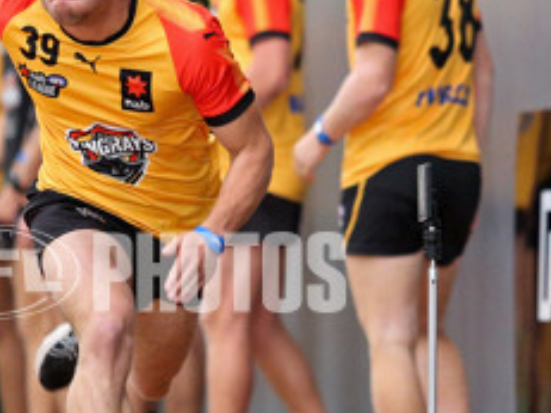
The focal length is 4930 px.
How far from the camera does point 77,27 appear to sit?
11.9 meters

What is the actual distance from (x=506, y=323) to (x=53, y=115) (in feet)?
16.2

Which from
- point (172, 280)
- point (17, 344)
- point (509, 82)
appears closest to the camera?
point (172, 280)

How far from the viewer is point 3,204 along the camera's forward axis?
1898cm

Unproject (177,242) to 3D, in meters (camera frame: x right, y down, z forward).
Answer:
(-0.22, 0.08, 11.29)

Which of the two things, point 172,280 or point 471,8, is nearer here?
point 172,280

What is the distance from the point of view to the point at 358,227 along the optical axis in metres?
14.7

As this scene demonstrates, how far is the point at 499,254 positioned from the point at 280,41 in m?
1.19

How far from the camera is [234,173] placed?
12.0 m

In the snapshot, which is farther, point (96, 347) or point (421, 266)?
point (421, 266)

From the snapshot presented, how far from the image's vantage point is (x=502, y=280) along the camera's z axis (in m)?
17.2

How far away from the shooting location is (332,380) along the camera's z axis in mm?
19508

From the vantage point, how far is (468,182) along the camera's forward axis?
48.8 feet

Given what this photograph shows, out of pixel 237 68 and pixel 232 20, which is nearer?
pixel 237 68

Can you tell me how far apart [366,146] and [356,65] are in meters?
0.45

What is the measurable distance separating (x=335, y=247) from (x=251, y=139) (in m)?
7.65

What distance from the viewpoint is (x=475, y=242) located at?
1764 centimetres

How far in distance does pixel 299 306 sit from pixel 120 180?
7.29m

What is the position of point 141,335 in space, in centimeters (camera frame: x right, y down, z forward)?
(-35, 33, 1280)

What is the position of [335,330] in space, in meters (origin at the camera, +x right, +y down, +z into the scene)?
(0.24, 0.49, 19.48)

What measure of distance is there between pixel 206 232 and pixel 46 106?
1.11 metres

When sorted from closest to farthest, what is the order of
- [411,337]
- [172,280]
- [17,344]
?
[172,280], [411,337], [17,344]

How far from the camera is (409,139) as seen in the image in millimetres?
14788
